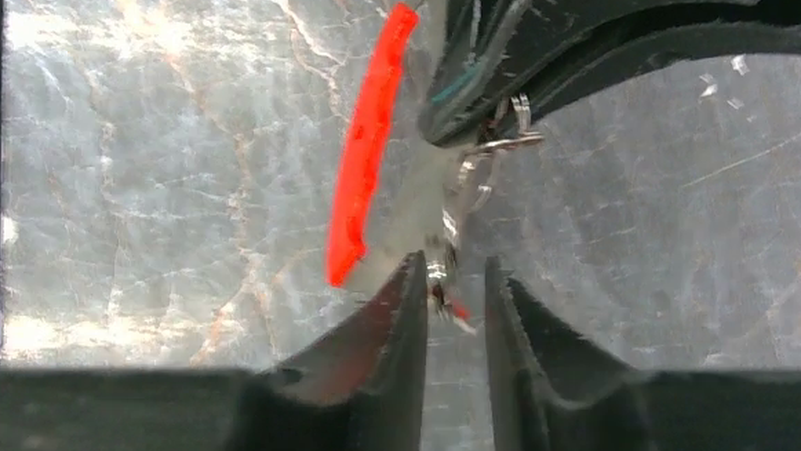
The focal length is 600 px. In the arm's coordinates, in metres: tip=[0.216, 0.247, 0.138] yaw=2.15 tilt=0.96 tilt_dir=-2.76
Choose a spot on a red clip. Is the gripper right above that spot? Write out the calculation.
Red clip: at (368, 128)
Spot straight below the gripper: (385, 245)
Gap right in the picture: about -0.013 m
Gap up in the picture: about 0.046 m
Picture right, in the arm's axes = (cos(yaw), sin(yaw)) = (cos(2.15), sin(2.15)) = (-0.547, 0.837)
Picture up, in the arm's axes = (-sin(yaw), cos(yaw)) = (-0.837, -0.547)
Move = gap right * picture right + gap up * picture up = -0.013 * (-0.547, 0.837) + 0.046 * (-0.837, -0.547) = (-0.031, -0.036) m
Goal = tip + move = (0.216, 0.247) + (-0.031, -0.036) = (0.185, 0.211) m
Length of the move = sqrt((-0.031)^2 + (-0.036)^2) = 0.048 m
Lined up (within 0.02 m)? 0.048 >= 0.02, so no
